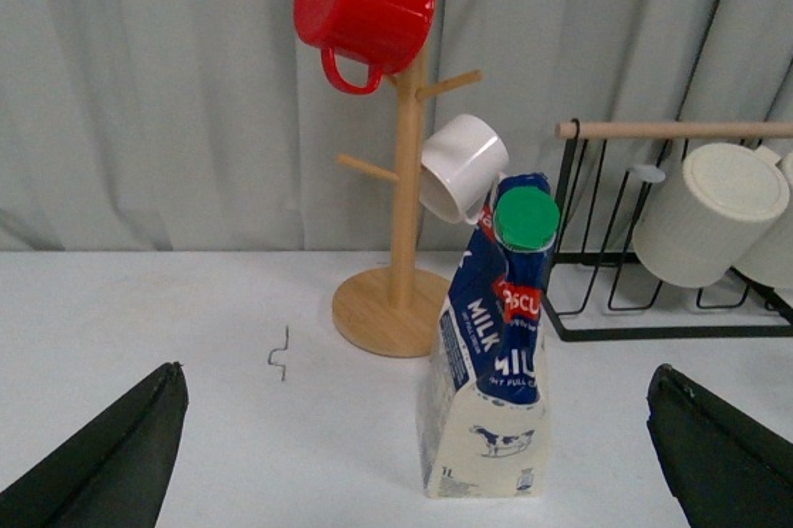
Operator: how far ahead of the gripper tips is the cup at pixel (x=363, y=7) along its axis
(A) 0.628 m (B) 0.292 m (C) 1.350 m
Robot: (B) 0.292 m
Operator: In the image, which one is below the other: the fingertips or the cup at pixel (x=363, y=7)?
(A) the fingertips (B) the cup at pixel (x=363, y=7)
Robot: (A) the fingertips
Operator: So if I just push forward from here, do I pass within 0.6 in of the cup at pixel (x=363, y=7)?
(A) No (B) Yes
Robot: (A) No
